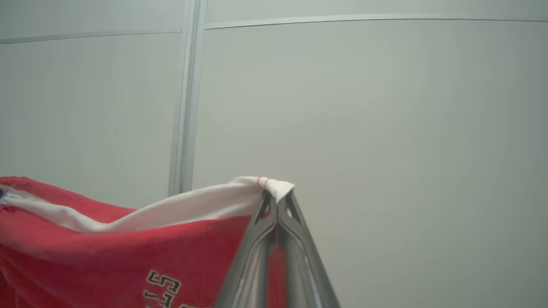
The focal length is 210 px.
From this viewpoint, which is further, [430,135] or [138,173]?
[138,173]

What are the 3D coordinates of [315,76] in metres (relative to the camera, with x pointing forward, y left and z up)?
(0.595, -0.124, 0.269)

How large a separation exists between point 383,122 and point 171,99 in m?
0.616

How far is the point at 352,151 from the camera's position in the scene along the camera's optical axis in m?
0.564

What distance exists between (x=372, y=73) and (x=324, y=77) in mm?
131

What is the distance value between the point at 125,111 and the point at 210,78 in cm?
28.9

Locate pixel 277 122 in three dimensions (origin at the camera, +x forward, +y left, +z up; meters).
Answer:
(0.596, -0.015, 0.139)

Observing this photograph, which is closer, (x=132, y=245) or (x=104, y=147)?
(x=132, y=245)

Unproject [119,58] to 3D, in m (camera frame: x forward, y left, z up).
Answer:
(0.675, 0.497, 0.369)

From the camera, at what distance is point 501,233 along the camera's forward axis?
1.620 feet

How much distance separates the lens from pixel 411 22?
0.571 meters

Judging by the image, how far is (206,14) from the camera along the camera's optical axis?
647 millimetres

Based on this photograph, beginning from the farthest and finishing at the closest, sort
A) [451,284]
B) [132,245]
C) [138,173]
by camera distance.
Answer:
[138,173], [451,284], [132,245]

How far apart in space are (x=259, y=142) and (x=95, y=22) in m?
0.721

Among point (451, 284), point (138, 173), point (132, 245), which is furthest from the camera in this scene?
point (138, 173)

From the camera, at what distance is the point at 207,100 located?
0.624m

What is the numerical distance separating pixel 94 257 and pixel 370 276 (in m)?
0.577

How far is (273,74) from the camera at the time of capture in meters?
0.610

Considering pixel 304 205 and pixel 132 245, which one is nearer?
pixel 132 245

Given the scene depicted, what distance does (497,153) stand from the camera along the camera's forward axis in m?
0.516

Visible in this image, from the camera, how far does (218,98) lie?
0.623 m

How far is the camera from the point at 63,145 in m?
0.658

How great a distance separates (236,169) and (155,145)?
10.29 inches
